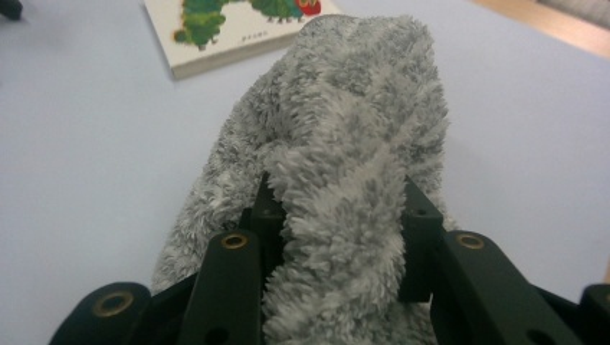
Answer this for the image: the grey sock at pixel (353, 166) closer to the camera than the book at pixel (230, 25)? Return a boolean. True
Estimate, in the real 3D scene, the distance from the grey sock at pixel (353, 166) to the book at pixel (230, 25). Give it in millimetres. Best guess: 273 millimetres.
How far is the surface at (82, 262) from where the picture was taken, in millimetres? Around 200 millimetres.
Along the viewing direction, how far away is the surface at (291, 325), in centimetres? Around 6.5 centimetres.
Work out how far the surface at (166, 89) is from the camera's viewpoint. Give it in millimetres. Roughly 275 millimetres from the viewpoint.
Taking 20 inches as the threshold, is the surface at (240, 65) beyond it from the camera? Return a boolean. False
